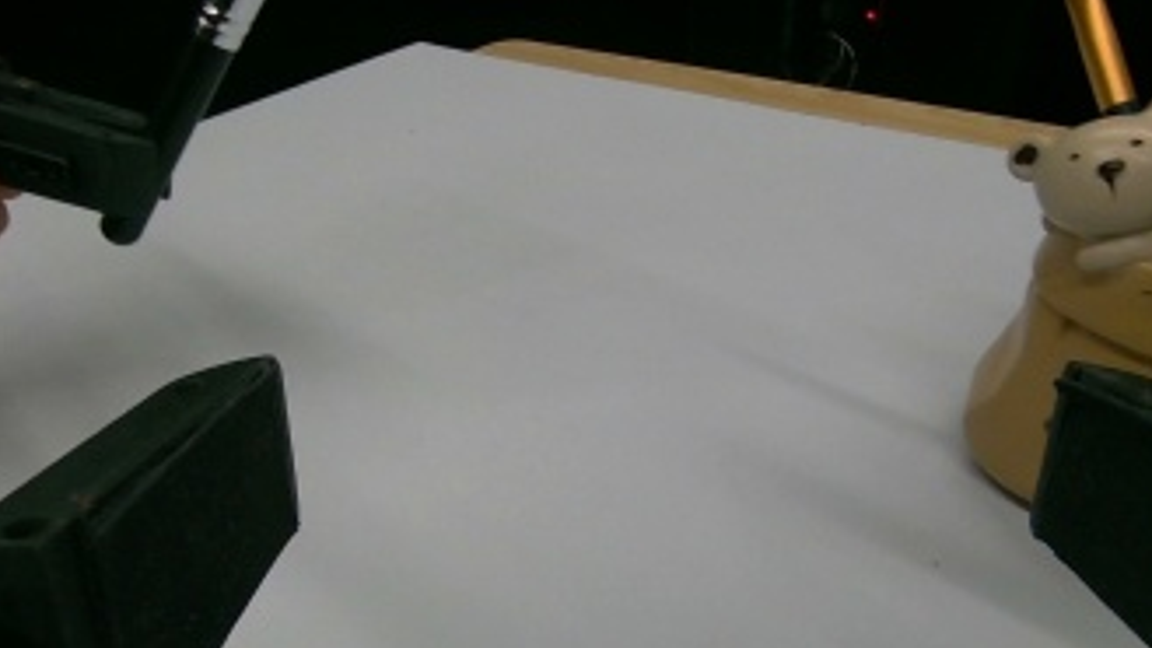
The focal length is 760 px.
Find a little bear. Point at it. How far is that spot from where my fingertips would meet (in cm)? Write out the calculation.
Where the fingertips would meet: pixel (653, 398), depth ≈ 11.2 cm
Little bear: pixel (1111, 169), depth ≈ 14.7 cm
Ahead = object depth - fingertip depth = 14.7 - 11.2 = 3.5 cm
Right of the fingertips ≈ 9.2 cm
Down from the fingertips ≈ -4.2 cm
Straight-line distance = √(ahead² + right² + down²) = √(3.5² + 9.2² + (-4.2)²) = 10.7 cm
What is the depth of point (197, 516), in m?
0.069
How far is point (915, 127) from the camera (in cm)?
45.9
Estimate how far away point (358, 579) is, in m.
0.207
